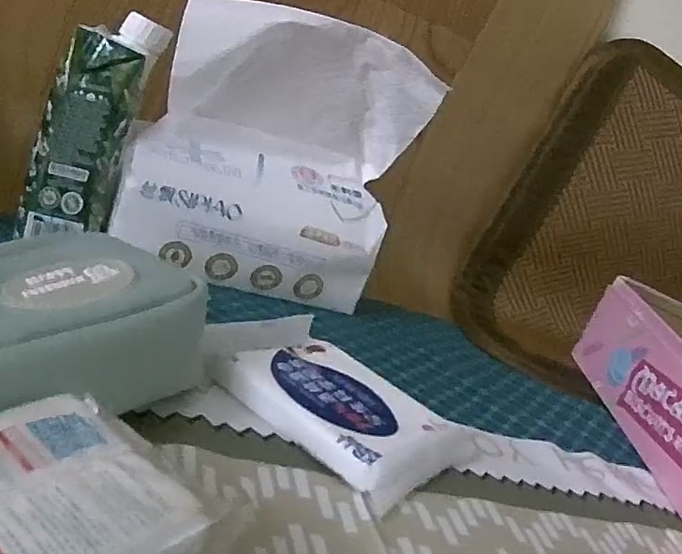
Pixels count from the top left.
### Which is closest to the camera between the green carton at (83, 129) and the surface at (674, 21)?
The green carton at (83, 129), by the look of it.

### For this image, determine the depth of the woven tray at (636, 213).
About 51.8 centimetres from the camera.

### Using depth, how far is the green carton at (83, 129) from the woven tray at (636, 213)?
It's about 40.5 centimetres.

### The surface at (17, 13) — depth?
The camera is 38.8 centimetres from the surface at (17, 13).

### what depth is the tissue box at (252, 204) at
About 36.4 centimetres from the camera.

